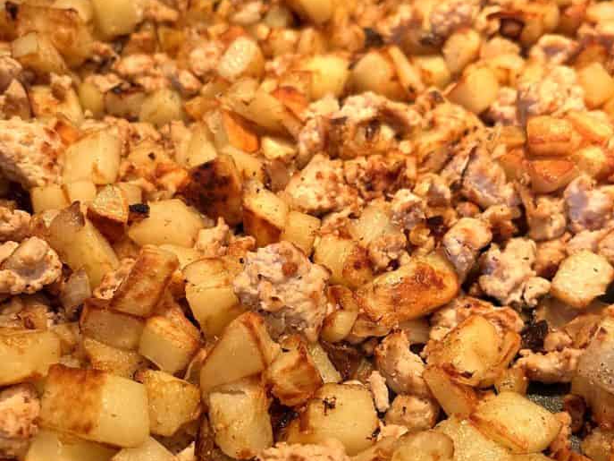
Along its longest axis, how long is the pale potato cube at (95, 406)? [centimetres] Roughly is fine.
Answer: My estimate is 2 cm.
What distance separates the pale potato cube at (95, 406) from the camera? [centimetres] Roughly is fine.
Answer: It's 24 cm away.
